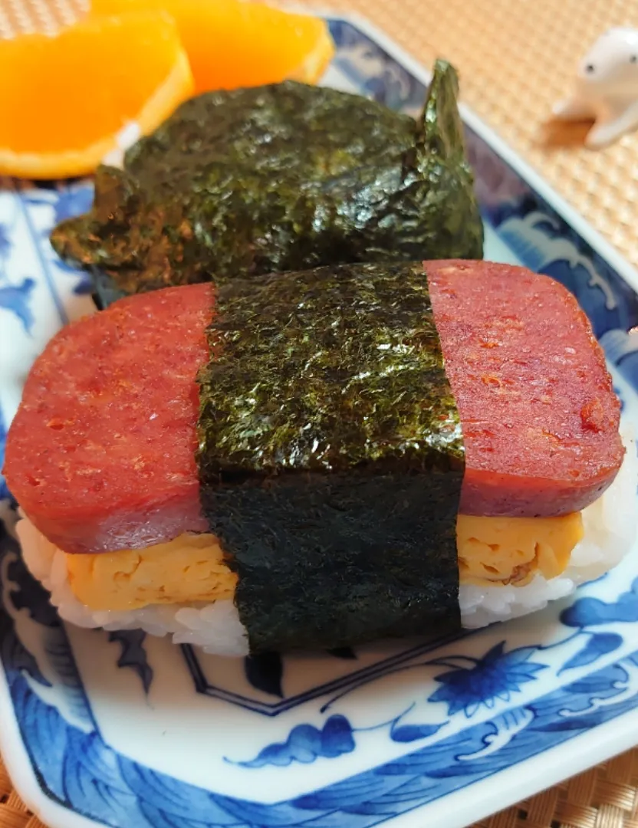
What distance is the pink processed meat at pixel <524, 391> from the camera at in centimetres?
About 18.7 cm.

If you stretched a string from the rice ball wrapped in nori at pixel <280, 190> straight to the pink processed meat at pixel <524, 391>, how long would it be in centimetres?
About 7.0 cm.

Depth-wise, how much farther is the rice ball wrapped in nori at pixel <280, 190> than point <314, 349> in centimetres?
About 4.0 cm.

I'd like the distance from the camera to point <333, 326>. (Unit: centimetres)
About 19.5 cm.

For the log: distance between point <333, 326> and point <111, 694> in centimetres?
About 7.0 cm.

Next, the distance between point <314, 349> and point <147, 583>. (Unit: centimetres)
About 4.5 cm.

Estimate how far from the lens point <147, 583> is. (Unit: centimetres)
About 19.6 cm.

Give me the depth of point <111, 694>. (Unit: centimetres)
About 20.2 cm.

